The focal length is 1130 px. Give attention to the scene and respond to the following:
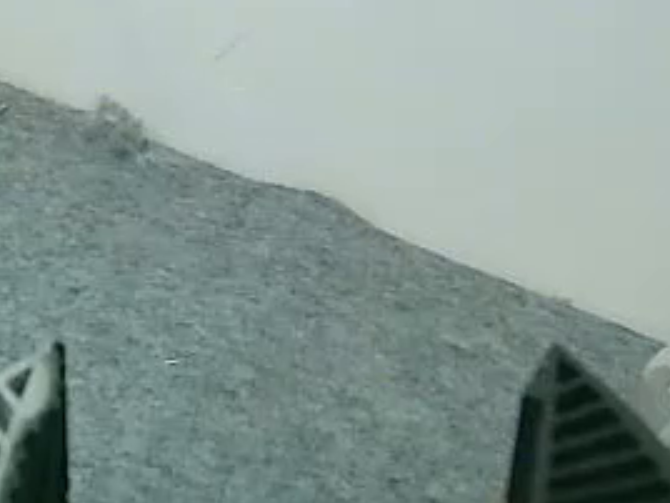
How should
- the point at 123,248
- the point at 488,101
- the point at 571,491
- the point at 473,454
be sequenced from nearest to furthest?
the point at 571,491 < the point at 473,454 < the point at 123,248 < the point at 488,101

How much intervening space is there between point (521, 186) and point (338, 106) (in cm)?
8.2

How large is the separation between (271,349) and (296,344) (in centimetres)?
1.1

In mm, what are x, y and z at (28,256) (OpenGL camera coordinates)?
(-111, -2, -399)

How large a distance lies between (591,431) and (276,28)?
1.229 ft

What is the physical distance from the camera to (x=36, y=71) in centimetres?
50.7

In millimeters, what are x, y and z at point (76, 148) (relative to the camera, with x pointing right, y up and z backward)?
(-111, 44, -476)

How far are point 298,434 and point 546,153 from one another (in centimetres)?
17.4

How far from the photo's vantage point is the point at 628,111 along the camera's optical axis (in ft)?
1.49

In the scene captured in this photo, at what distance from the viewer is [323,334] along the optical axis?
41.5 cm

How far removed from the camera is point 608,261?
48.4 cm

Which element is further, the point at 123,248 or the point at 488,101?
the point at 488,101

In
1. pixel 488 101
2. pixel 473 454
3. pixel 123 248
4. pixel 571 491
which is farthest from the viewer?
pixel 488 101

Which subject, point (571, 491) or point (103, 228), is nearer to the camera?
point (571, 491)

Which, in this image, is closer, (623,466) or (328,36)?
(623,466)

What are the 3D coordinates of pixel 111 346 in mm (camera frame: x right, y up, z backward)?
(-74, -32, -370)

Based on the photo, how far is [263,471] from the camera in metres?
0.34

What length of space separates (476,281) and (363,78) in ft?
0.32

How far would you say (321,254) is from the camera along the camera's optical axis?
460 mm

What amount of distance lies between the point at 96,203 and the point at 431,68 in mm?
147

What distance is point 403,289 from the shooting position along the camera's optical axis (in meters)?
0.46

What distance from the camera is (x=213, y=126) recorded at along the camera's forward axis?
19.65 inches

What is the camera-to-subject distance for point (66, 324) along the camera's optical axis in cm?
37.3
